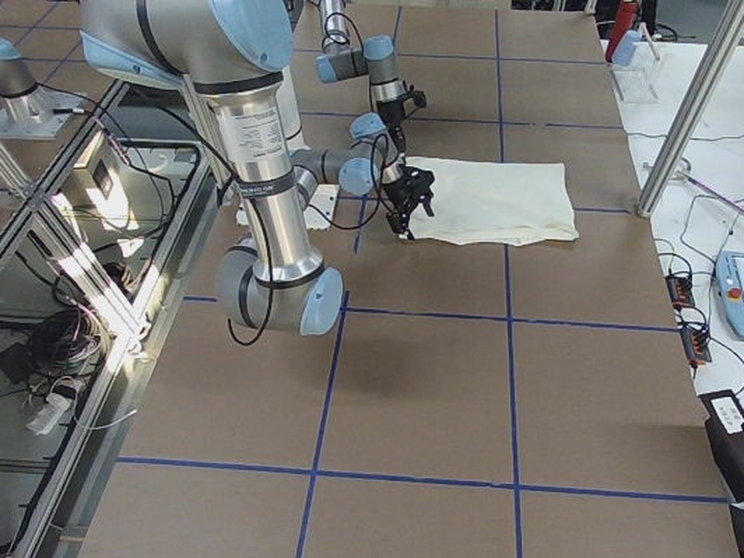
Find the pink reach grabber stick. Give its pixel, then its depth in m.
(684, 174), 1.685 m
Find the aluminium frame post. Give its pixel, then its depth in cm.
(730, 27), 102.1 cm
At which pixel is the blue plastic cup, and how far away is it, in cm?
(624, 48), 194.7 cm
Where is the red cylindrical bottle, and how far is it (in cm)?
(624, 21), 198.1 cm
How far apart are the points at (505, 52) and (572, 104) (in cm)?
38.9
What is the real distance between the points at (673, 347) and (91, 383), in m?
1.958
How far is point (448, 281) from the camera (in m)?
1.303
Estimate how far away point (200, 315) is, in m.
1.234
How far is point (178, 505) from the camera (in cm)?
98.1
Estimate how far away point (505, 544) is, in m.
0.944
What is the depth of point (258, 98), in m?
0.665
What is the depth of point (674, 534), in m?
0.955
